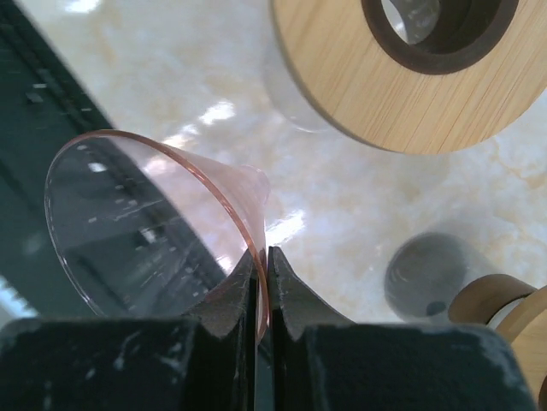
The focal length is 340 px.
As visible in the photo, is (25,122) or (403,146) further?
(25,122)

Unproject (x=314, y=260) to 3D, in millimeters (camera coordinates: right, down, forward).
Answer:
(36, 45, 290)

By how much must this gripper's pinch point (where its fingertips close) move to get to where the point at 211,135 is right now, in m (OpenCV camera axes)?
(-0.043, -0.075, 0.106)

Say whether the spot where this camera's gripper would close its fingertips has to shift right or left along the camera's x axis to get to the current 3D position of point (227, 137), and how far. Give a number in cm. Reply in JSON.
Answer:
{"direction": "left", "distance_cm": 3.1}

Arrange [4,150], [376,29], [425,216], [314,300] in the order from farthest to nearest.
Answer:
[425,216], [4,150], [376,29], [314,300]

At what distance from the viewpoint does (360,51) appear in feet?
0.381

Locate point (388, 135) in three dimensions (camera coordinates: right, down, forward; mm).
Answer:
(43, -27, 124)

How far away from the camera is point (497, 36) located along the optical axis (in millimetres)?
122

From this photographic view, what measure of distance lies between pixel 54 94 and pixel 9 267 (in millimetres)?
131

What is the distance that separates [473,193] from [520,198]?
5.1 cm

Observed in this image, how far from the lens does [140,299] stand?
17.5 cm

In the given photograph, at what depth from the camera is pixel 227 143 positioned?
258mm

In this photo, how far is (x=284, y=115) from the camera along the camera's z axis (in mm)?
260

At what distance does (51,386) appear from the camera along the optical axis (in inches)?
1.17

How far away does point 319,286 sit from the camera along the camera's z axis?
0.970ft

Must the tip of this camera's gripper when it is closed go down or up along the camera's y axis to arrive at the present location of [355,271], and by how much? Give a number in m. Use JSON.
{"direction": "down", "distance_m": 0.036}

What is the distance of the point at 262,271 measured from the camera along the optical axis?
0.113m

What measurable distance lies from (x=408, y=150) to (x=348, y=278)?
19.2cm

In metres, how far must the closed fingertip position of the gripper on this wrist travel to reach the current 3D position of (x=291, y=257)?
0.140

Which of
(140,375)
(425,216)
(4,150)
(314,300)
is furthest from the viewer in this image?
(425,216)

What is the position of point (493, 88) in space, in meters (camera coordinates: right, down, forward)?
(0.084, -0.046, 0.126)

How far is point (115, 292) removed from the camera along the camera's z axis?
17.1 cm

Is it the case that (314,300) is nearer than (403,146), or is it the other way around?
(314,300)

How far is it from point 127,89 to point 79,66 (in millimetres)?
35

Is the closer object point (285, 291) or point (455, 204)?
point (285, 291)

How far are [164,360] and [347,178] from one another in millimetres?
260

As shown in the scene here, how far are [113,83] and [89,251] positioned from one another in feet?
0.429
